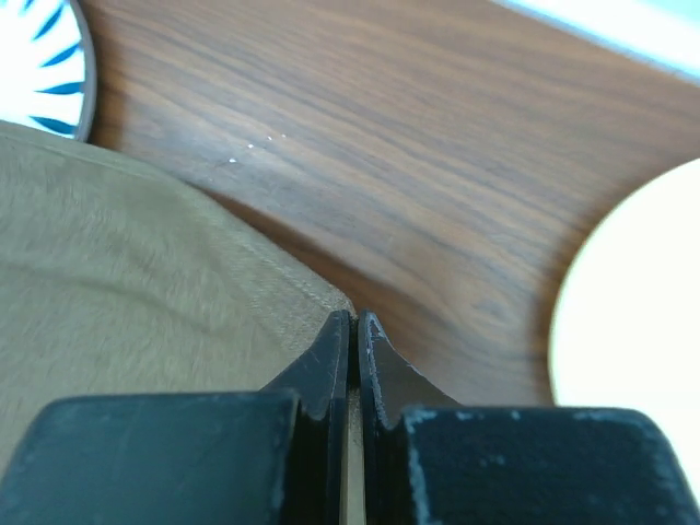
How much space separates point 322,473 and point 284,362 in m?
0.203

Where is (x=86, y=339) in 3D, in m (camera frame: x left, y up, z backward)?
(0.176, -0.046, -0.276)

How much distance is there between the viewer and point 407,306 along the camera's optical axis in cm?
24.6

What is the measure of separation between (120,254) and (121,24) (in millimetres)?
145

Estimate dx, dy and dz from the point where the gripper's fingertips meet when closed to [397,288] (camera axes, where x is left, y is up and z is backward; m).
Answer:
(-0.024, 0.007, -0.097)

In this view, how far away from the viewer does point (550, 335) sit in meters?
0.234

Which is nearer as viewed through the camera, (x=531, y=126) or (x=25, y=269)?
(x=531, y=126)

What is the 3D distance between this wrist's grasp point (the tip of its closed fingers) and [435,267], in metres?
0.105

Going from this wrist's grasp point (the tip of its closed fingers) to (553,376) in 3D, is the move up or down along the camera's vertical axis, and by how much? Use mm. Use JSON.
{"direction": "down", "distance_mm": 35}

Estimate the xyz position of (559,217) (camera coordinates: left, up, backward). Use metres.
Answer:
(-0.109, 0.028, -0.232)

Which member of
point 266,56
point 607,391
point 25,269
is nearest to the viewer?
point 607,391

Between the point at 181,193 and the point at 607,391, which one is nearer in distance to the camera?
the point at 607,391

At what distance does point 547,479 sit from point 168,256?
0.265m

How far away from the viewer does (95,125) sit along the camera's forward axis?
10.74 inches

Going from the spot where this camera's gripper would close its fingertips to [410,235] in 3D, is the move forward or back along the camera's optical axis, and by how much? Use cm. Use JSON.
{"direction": "forward", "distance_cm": 9.5}

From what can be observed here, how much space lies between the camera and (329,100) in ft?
0.818

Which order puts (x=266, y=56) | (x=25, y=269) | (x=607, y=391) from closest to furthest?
1. (x=607, y=391)
2. (x=266, y=56)
3. (x=25, y=269)

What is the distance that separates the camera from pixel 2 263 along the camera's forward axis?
280 mm

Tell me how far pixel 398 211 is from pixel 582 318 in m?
0.112

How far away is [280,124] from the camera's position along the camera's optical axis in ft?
0.834

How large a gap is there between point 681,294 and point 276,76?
0.830 ft

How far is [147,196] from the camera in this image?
0.259 m

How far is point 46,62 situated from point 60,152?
2.31 inches

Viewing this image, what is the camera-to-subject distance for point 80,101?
0.854 feet

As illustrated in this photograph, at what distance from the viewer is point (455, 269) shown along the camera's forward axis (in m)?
0.241

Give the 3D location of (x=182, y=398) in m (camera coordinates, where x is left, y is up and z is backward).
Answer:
(0.014, -0.010, -0.034)

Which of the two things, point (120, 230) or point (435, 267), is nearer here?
point (435, 267)
